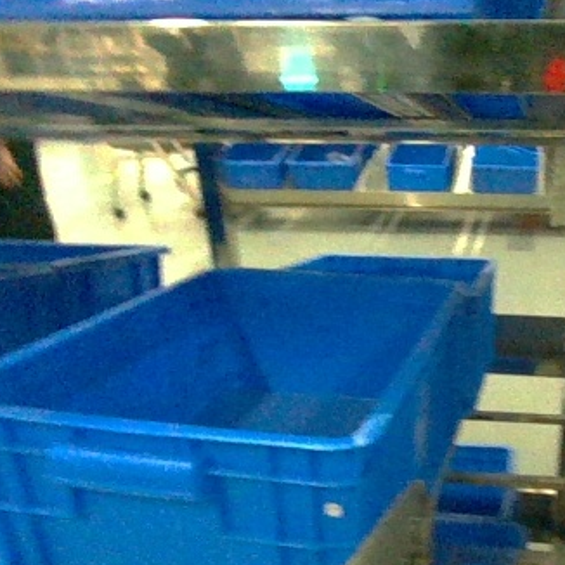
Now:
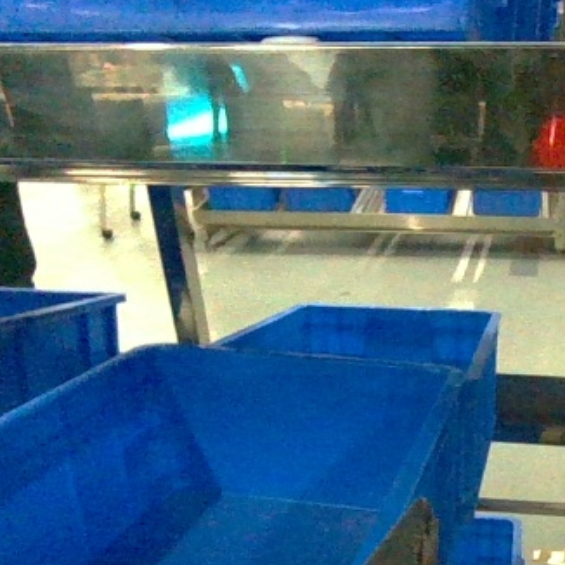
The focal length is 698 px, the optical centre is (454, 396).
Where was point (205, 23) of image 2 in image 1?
[307, 8]
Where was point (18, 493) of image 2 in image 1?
[131, 363]
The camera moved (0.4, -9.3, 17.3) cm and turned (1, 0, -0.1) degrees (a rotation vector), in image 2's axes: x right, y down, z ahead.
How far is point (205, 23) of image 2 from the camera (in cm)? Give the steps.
In image 1: (307, 8)
Lens distortion: small
Without the rotation = (307, 8) rotated by (-1, 0, 0.1) degrees = (309, 24)
Shift in x = 309 - 205 = 104 px
Pixels from centre = 309 - 454 = -145 px
Depth = (focal length * move right - pixels from centre * move ahead) / shift = (698 * 0.4 - (-145) * 17.3) / 104 = (279.2 - (-2508.5)) / 104 = 2787.7 / 104 = 26.8 cm
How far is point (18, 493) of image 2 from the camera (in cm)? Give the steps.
In image 1: (131, 363)
Lens distortion: small
Without the rotation = (131, 363) rotated by (-1, 0, 0.1) degrees = (131, 375)
Shift in y = 375 - 493 = -118 px
Pixels from centre = 375 - 396 = -21 px
Depth = (focal length * move down - pixels from centre * move ahead) / shift = (698 * (-9.3) - (-21) * 17.3) / (-118) = (-6491.4 - (-363.3)) / (-118) = -6128.1 / (-118) = 51.9 cm
